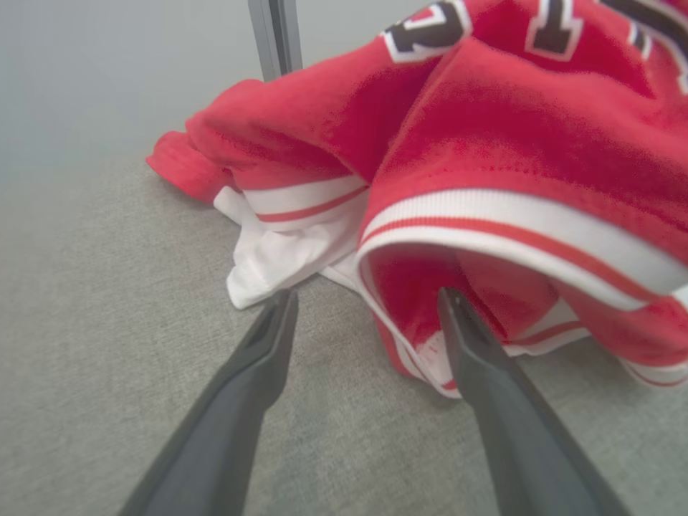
What's the distance from my viewpoint to pixel (190,155)? (Unit: cm) Tell me briefly.
Answer: Somewhere near 19.9 cm.
What's the distance from my viewpoint to pixel (41,474)? (Unit: cm) Tell me briefly.
Answer: Somewhere near 11.2 cm.
What's the distance from my viewpoint to pixel (145,383)? (Unit: cm) Tell me briefly.
Answer: Somewhere near 13.2 cm.
What's the distance from my viewpoint to pixel (39,22)? (Unit: cm) Tell me briefly.
Answer: Somewhere near 42.4 cm.
